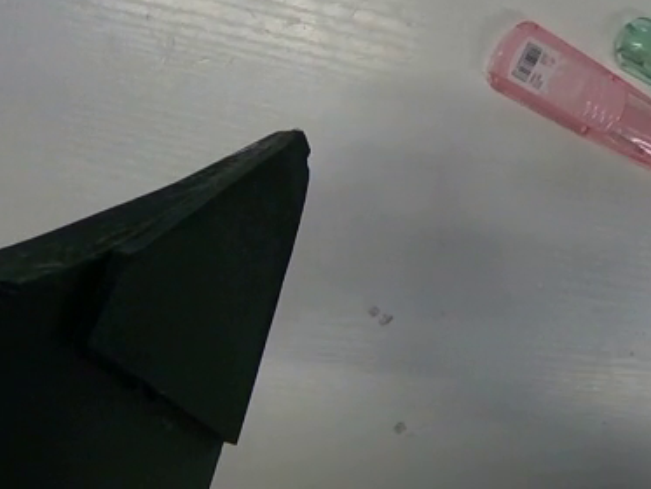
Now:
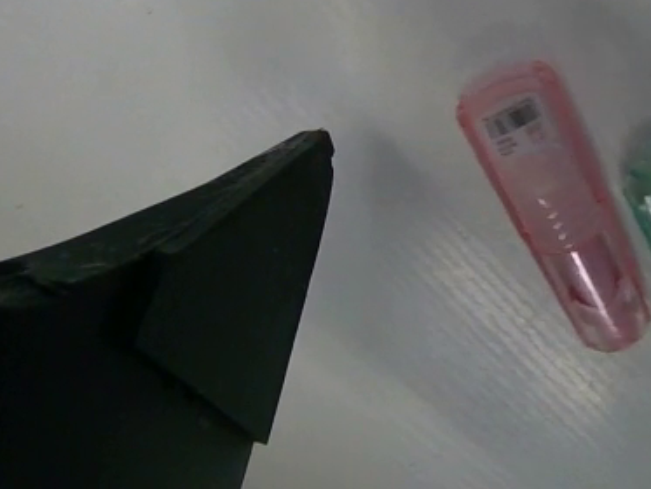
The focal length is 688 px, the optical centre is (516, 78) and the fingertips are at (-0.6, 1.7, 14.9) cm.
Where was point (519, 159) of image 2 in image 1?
[549, 83]
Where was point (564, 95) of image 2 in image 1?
[547, 31]
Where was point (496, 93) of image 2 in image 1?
[509, 53]
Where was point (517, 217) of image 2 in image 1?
[573, 121]
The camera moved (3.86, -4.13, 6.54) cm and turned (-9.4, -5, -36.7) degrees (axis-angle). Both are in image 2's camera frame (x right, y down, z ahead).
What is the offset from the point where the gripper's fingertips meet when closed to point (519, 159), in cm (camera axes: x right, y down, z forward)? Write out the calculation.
In image 1: (549, 83)
Lens distortion: small
Corrected for the turn = (549, 83) rotated by (9.4, 5, 36.7) degrees = (632, 15)
Disparity in y = 15 - 159 = -144 px
Pixels from centre = 15 - 78 = -63 px
Depth = (focal length * move down - pixels from centre * move ahead) / disparity = (688 * (-4.13) - (-63) * 6.54) / (-144) = (-2841.44 - (-412.02)) / (-144) = -2429.42 / (-144) = 16.9 cm
Right of the camera = (x - centre x) * depth / focal length = (519 - 516) * 16.9 / 688 = 0.1 cm
Down from the camera = (y - centre y) * depth / focal length = (159 - 78) * 16.9 / 688 = 2.0 cm
Offset = (right, down, depth) - fingertips = (0.1, 2.0, 16.9) - (-0.6, 1.7, 14.9) = (0.7, 0.3, 2.0) cm
Between the fingers? maybe
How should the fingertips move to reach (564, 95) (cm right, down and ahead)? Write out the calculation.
In image 1: (547, 31)
Lens distortion: small
Corrected for the turn = (547, 31) rotated by (9.4, 5, 36.7) degrees = (663, -30)
Disparity in y = -30 - 95 = -125 px
Pixels from centre = -30 - 78 = -108 px
Depth = (focal length * move down - pixels from centre * move ahead) / disparity = (688 * (-4.13) - (-108) * 6.54) / (-125) = (-2841.44 - (-706.32)) / (-125) = -2135.12 / (-125) = 17.1 cm
Right of the camera = (x - centre x) * depth / focal length = (564 - 516) * 17.1 / 688 = 1.2 cm
Down from the camera = (y - centre y) * depth / focal length = (95 - 78) * 17.1 / 688 = 0.4 cm
Offset = (right, down, depth) - fingertips = (1.2, 0.4, 17.1) - (-0.6, 1.7, 14.9) = (1.8, -1.3, 2.2) cm
Between the fingers? no
